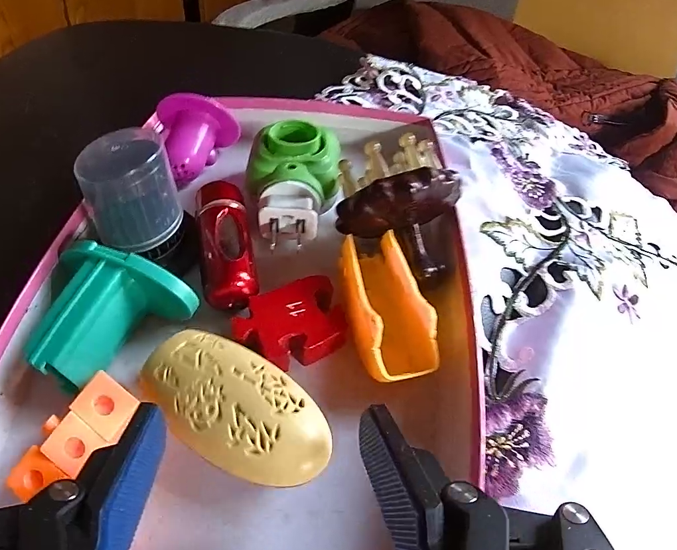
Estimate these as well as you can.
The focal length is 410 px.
the brown clip at (404, 202) depth estimate (centimetres):
16.7
the teal spool at (99, 311) range from camera (centimetres):
13.6
the magenta spool at (195, 132) depth (centimetres):
22.6
the yellow perforated oval case at (238, 417) camera range (centimetres):
12.0
measured distance the brown clip at (404, 202) to the green plug at (295, 172) (centimetres):
6.0
the orange holder at (391, 304) observed depth (centimetres):
16.5
